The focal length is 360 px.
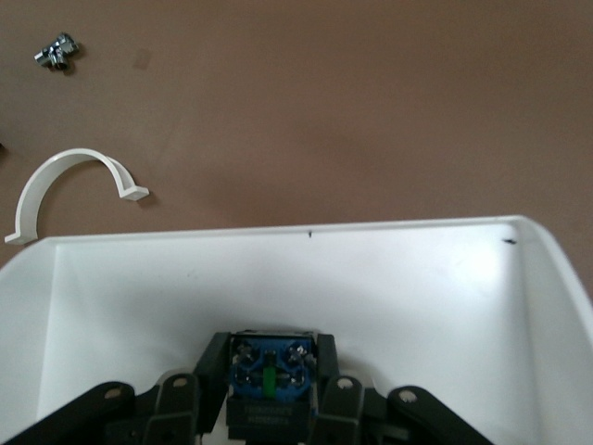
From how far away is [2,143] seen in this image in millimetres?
516

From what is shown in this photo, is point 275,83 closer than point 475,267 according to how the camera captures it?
No

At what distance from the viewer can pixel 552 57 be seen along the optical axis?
374 mm

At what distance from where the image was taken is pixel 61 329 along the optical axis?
0.527ft

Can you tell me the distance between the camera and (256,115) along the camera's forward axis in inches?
17.15

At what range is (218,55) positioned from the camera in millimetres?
462

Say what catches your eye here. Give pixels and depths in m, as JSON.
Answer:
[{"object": "button", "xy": [271, 373], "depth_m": 0.124}]

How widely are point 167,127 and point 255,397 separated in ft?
1.358

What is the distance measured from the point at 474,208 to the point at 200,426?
0.339 metres

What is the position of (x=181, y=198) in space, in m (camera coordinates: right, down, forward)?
(-0.144, -0.031, 0.439)

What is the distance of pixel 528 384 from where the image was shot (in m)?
0.150

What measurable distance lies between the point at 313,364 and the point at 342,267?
39mm

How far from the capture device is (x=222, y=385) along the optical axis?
146 millimetres

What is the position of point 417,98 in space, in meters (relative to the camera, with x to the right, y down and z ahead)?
(0.132, -0.139, 0.397)

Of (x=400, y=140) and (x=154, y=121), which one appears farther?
(x=154, y=121)

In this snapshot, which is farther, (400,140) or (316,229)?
(400,140)

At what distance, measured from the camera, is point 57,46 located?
51.1cm
